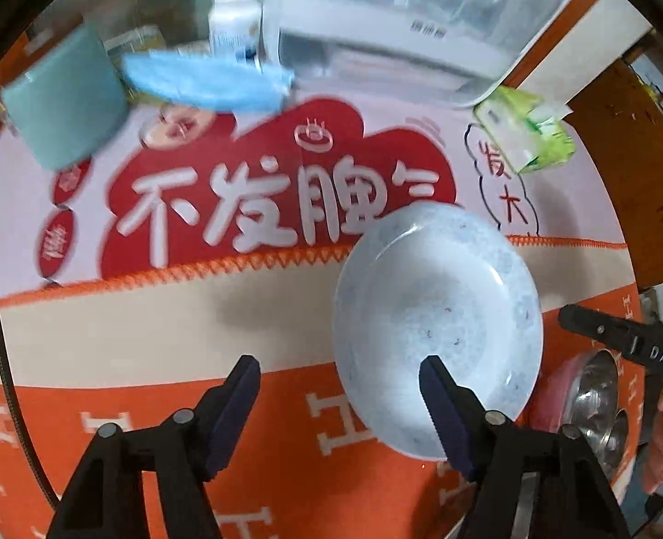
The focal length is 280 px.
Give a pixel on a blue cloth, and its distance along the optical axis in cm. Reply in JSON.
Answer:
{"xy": [210, 82], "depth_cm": 19.0}

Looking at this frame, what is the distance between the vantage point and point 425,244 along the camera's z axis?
0.201 metres

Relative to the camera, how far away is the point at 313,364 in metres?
0.175

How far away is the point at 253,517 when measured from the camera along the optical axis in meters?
0.133

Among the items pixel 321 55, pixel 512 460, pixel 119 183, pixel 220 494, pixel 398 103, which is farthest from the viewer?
pixel 398 103

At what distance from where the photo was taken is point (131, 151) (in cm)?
19.2

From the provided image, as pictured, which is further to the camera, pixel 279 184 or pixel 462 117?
pixel 462 117

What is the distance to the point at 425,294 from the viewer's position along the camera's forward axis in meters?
0.198

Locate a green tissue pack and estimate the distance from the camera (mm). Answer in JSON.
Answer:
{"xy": [528, 132], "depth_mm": 233}

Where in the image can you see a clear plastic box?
[408, 36]

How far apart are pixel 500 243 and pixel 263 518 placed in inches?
10.83

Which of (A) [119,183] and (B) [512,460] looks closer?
(B) [512,460]

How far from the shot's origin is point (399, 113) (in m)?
0.260

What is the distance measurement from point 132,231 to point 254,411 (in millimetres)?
158

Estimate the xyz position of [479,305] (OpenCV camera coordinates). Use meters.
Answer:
(0.119, 0.028, 0.205)

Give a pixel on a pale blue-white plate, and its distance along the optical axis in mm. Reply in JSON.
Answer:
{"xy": [436, 325], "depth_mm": 193}

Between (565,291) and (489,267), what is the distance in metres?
0.146

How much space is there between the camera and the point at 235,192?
0.652ft

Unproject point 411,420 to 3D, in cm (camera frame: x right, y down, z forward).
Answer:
(5.3, 9.9, 16.3)

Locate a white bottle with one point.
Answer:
[232,22]

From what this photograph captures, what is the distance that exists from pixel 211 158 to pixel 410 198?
168 mm

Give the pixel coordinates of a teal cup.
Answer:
(67, 99)

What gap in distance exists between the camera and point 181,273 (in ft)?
0.571
